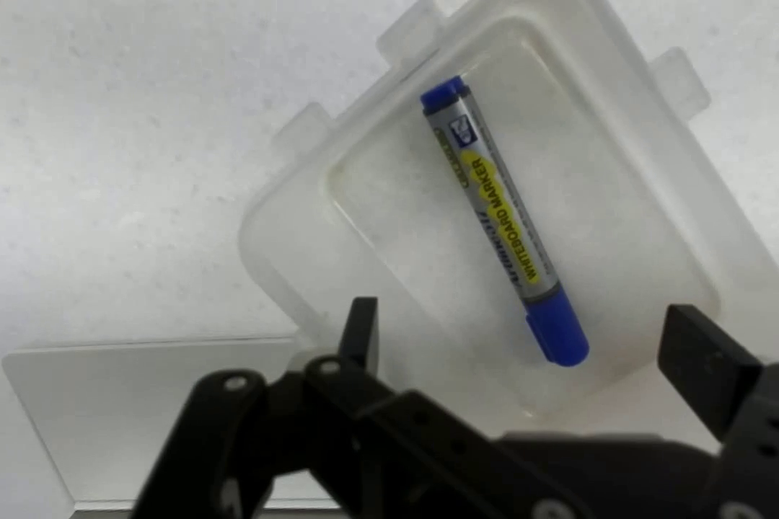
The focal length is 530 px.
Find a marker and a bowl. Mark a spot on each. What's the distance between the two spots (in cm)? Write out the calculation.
Marker: pixel (506, 209), depth ≈ 20.0 cm
Bowl: pixel (278, 231), depth ≈ 23.5 cm
Gap in the image plane ≈ 9.6 cm
Depth gap = 23.5 - 20.0 = 3.5 cm
Total distance = √(gap in the image plane² + depth gap²) = √(9.6² + 3.5²) = 10.2 cm
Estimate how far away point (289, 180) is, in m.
0.226
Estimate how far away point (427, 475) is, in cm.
8.1
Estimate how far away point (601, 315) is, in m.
0.239
